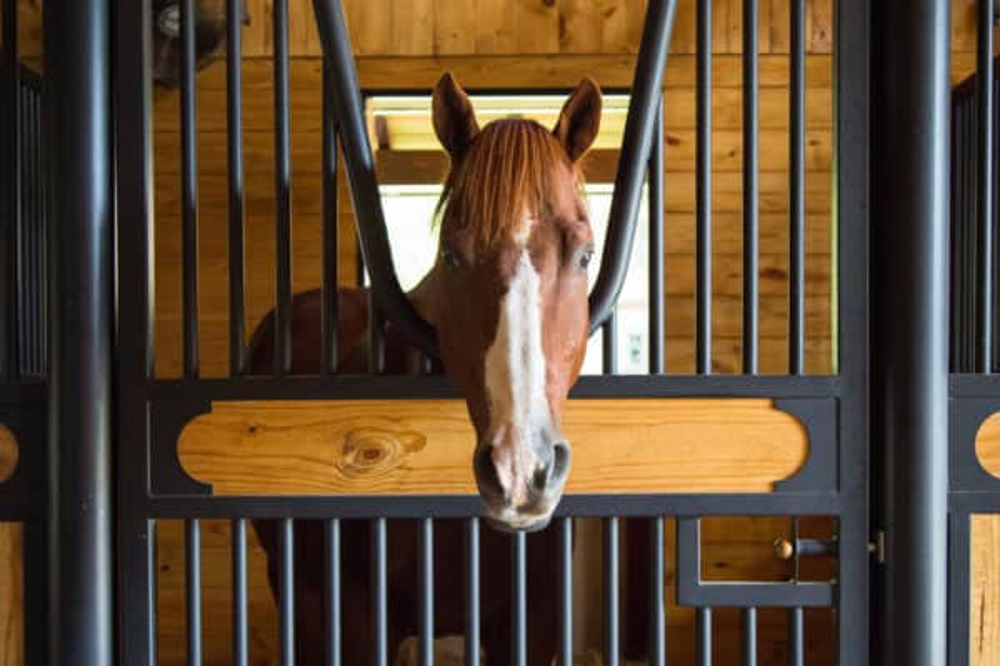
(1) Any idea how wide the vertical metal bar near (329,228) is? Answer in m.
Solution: 0.02 meters
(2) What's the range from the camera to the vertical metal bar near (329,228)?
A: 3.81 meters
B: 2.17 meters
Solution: B
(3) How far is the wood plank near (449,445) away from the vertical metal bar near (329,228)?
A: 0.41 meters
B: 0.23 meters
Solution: A
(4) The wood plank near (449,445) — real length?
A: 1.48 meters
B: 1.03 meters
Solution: B
